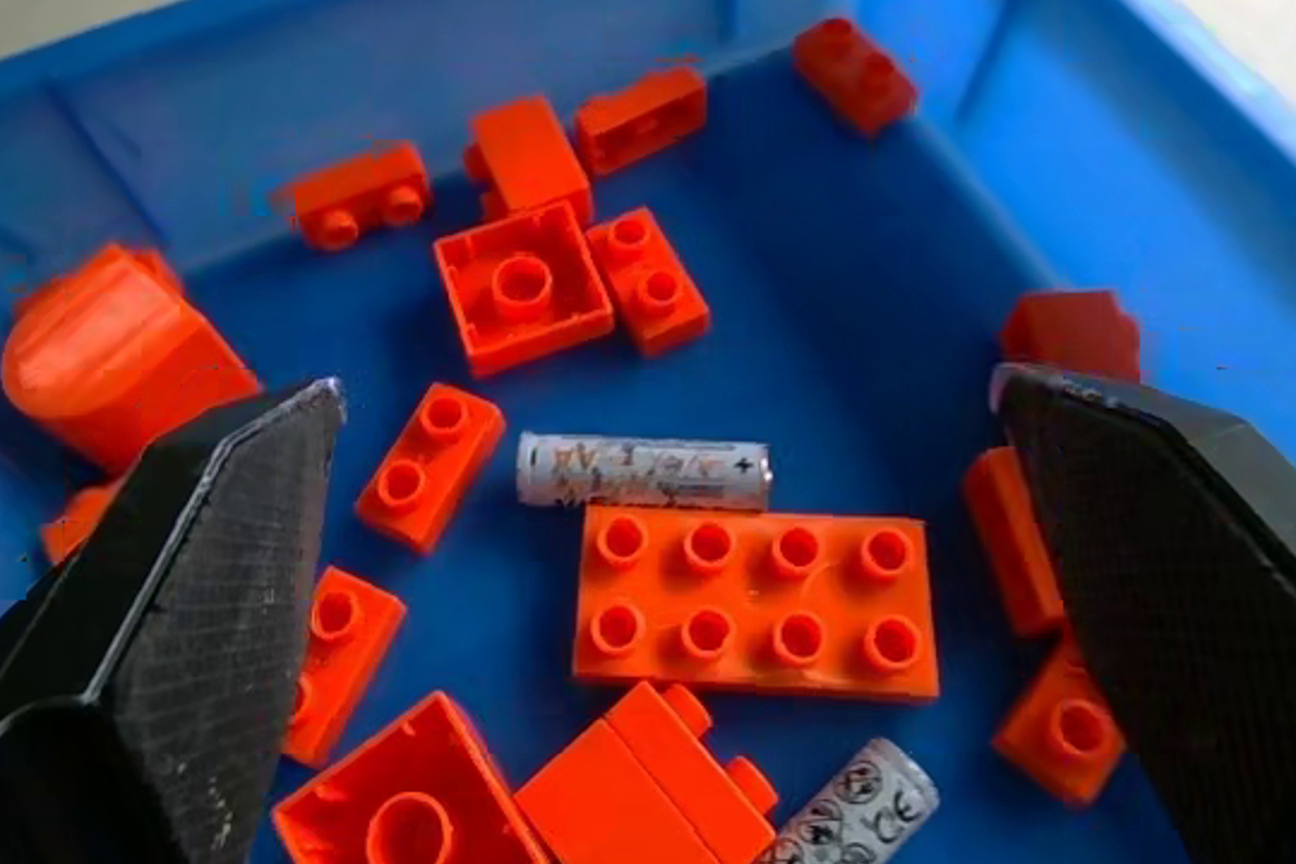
(1) gripper aperture needed for the batteries at (642, 469)?
Solution: Maybe 0.5 inches.
(2) Actual length of the batteries at (642, 469), please.
Solution: Somewhere around 1.9 inches.
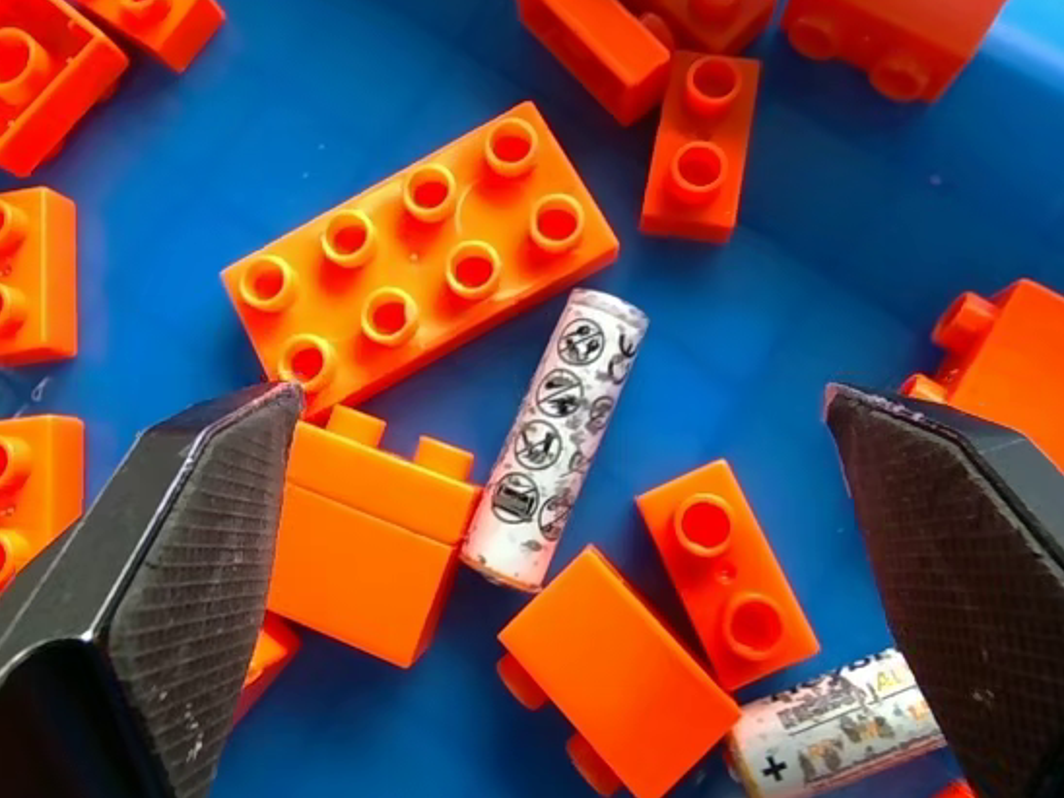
(3) gripper aperture needed for the smaller orange brick at (731, 573)?
Solution: Maybe 0.6 inches.
(4) Actual length of the long eight-stud orange brick at (420, 257), please.
Solution: Somewhere around 2.5 inches.
